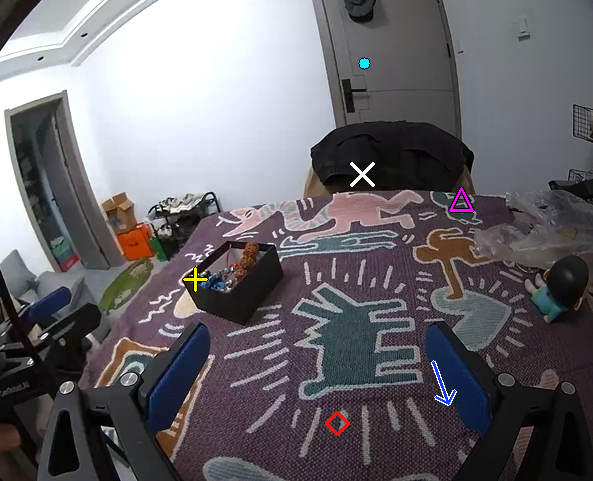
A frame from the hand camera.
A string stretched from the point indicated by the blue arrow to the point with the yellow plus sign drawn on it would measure 366 millimeters.
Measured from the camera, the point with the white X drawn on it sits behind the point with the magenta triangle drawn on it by 226 millimeters.
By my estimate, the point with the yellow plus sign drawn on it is 372 millimeters from the camera.
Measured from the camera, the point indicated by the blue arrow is 176 millimeters away.
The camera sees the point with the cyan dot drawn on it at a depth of 1363 millimeters.
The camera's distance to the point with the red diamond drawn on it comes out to 196 millimeters.
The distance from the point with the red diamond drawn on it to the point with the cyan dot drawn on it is 1816 millimeters.
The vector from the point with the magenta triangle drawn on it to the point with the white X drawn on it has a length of 303 millimeters.
